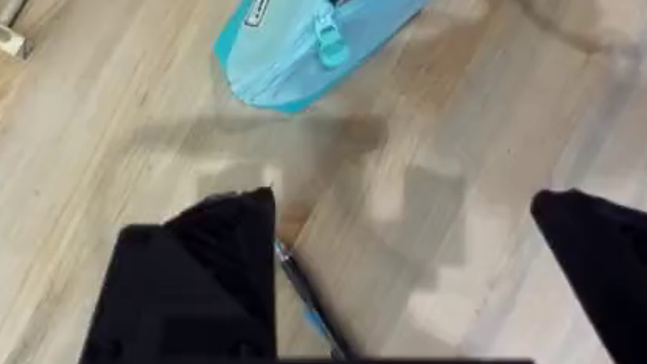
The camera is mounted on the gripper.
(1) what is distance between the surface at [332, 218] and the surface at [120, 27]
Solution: ~207 mm
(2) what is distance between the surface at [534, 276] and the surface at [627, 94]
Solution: ~149 mm
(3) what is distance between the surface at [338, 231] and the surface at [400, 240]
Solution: ~45 mm
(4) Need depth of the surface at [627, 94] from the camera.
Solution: ~429 mm
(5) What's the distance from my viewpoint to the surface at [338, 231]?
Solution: ~410 mm
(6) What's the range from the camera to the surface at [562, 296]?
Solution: ~424 mm
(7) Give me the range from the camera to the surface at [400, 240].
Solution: ~414 mm
